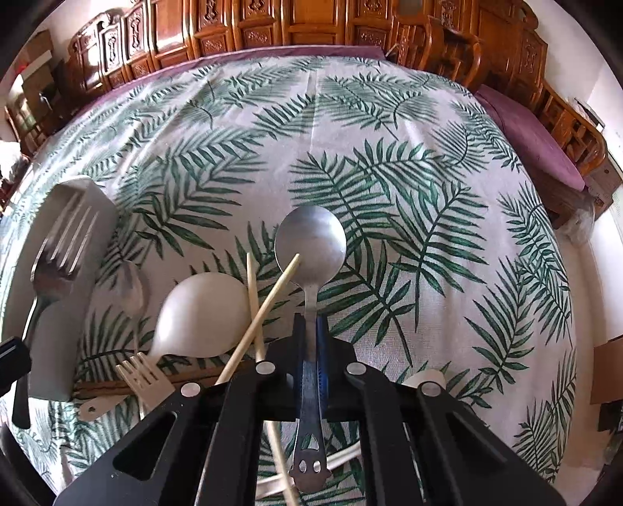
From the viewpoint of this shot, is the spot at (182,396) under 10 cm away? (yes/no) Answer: yes
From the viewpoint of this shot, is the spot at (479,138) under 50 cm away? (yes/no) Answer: yes
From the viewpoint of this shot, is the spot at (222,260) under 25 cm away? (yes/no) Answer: yes
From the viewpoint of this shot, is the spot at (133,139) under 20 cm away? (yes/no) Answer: no
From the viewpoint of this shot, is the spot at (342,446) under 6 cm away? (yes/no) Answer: no
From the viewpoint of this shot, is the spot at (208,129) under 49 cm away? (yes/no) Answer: yes
